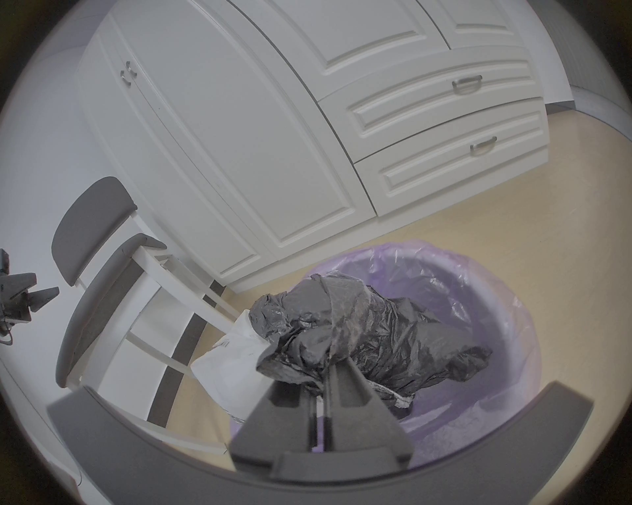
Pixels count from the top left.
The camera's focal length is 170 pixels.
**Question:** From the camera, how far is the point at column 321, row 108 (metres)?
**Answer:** 0.336 m or so.

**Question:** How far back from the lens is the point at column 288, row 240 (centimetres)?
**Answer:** Looks like 60.5 cm.

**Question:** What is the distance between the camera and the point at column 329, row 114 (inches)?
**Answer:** Around 13.5 in.

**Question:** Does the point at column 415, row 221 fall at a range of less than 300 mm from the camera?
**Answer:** No

